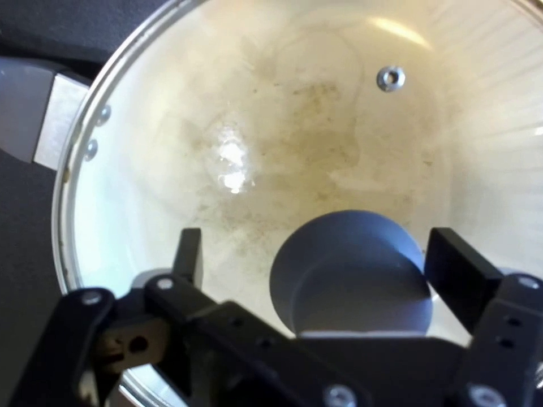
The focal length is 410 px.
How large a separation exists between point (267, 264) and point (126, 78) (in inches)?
6.16

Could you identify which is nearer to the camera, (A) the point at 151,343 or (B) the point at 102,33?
(A) the point at 151,343

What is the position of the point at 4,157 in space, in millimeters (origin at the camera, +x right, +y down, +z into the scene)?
(-168, -29, 249)

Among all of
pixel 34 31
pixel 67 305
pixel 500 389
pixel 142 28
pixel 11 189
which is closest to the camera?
pixel 500 389

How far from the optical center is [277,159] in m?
0.263

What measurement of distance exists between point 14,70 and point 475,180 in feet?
0.863

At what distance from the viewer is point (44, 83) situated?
0.588 feet

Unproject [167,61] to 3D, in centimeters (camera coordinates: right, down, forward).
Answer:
(-5.9, -8.0, 22.9)

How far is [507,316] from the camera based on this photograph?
0.098m

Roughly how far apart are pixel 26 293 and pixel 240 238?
15.7cm

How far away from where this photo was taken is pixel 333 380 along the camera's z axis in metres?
0.073

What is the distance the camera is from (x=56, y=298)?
283 millimetres

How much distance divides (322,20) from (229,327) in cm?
20.0

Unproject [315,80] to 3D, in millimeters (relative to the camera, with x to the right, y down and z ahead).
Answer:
(26, -73, 249)

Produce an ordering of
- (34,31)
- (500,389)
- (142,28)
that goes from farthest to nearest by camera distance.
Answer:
(34,31) → (142,28) → (500,389)

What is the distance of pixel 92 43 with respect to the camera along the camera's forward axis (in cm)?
23.1

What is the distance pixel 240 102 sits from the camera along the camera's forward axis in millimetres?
249

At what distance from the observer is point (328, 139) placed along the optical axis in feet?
0.858

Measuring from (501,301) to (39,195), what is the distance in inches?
10.17

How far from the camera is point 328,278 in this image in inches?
6.16

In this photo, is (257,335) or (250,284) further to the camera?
(250,284)

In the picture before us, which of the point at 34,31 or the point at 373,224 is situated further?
the point at 34,31

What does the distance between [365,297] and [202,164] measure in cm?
14.1
